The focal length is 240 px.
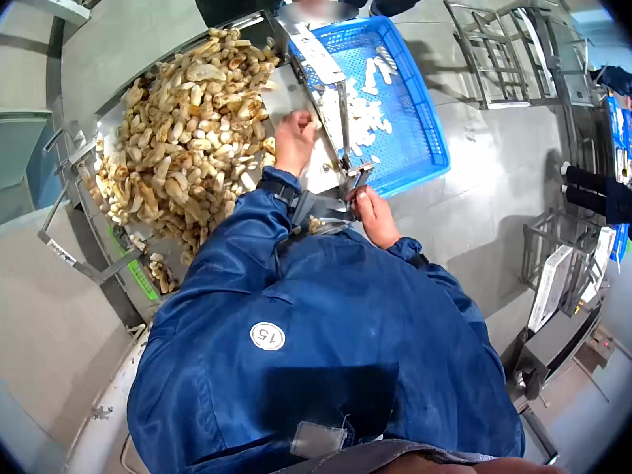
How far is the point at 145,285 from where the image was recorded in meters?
0.733

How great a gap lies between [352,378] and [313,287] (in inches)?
4.32

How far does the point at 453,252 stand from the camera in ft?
4.831

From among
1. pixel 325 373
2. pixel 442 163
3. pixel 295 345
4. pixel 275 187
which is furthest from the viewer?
pixel 442 163

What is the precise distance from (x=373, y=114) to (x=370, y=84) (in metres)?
0.110

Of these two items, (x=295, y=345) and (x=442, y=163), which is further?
(x=442, y=163)

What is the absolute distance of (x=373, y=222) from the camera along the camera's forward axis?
0.435 metres

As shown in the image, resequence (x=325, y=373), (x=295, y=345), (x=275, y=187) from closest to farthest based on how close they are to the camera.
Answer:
(x=325, y=373) < (x=295, y=345) < (x=275, y=187)

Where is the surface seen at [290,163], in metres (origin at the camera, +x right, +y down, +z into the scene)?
(-0.044, -0.130, 0.416)

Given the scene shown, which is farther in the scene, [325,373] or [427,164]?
[427,164]

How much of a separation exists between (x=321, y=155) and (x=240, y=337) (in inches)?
16.82

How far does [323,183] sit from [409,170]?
41.5 centimetres

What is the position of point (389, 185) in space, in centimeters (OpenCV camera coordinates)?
(25.3, -17.4, 79.2)

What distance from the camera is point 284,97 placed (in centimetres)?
46.0

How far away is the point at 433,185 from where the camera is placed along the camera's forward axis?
134.5 centimetres

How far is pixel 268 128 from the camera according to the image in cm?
50.4

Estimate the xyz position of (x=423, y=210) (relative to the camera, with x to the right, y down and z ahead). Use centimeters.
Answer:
(66.2, -15.8, 138.6)

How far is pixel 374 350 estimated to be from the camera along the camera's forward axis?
7.88 inches

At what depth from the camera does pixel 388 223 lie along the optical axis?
1.427 ft

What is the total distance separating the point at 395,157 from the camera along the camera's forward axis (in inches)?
30.39

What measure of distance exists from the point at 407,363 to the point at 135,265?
90.7 cm

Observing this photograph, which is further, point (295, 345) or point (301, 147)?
point (301, 147)

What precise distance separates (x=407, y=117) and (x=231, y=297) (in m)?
0.784
